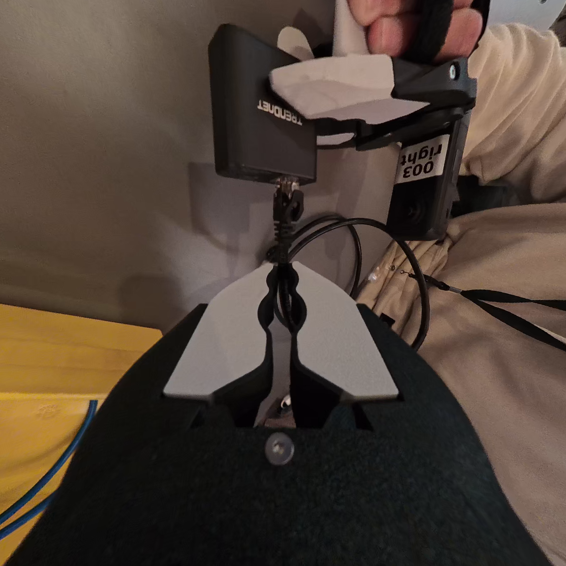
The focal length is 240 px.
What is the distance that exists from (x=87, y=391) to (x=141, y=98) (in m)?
0.188

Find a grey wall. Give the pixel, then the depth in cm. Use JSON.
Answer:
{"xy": [92, 122], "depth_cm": 15.6}

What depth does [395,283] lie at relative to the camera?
1.405 feet

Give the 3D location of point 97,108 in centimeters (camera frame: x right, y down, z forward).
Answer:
(-12.1, -11.4, 15.5)

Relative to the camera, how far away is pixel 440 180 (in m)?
0.178

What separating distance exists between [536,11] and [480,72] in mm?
292

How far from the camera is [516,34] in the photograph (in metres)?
0.248

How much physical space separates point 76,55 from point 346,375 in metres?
0.229

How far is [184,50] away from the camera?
0.167 meters

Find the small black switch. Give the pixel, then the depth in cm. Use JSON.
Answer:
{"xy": [260, 122], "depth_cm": 10.1}

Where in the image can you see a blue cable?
[61, 459]

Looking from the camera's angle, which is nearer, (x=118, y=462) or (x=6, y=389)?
(x=118, y=462)

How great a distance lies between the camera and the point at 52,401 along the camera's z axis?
0.198 meters

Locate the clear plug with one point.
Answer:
(286, 185)

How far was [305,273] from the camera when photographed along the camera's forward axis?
11.4 centimetres

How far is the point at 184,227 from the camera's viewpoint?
20.7 cm

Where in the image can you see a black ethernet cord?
(283, 238)

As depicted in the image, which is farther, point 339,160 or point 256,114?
point 339,160

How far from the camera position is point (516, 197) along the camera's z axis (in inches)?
15.73

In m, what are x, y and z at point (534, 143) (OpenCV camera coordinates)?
(0.330, -0.183, 0.312)

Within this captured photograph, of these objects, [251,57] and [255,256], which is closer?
[251,57]

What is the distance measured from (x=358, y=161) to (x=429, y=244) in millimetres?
258
